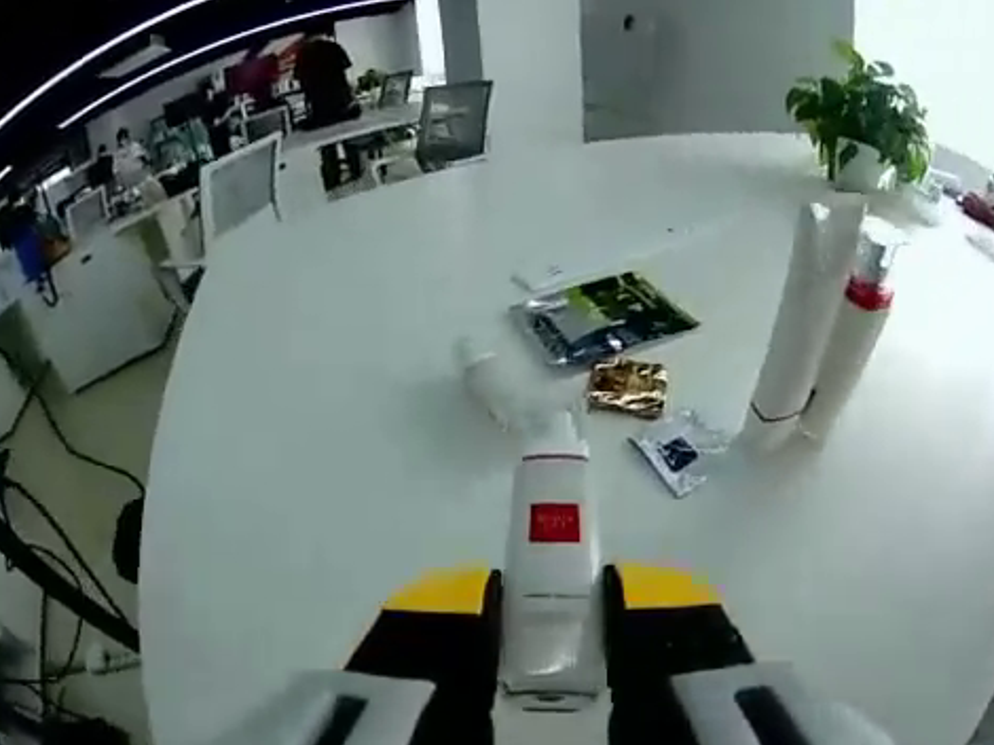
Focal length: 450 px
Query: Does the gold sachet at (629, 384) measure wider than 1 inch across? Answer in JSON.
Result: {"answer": true}
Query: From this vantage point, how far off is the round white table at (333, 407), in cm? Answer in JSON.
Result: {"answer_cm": 36}
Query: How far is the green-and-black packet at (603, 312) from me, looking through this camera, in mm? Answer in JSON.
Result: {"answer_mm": 434}
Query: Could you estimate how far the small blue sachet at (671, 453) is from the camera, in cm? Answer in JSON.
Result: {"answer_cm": 30}
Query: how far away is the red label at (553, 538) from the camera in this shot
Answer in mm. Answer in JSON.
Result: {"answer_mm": 116}
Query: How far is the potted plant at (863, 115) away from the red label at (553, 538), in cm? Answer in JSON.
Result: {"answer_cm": 103}
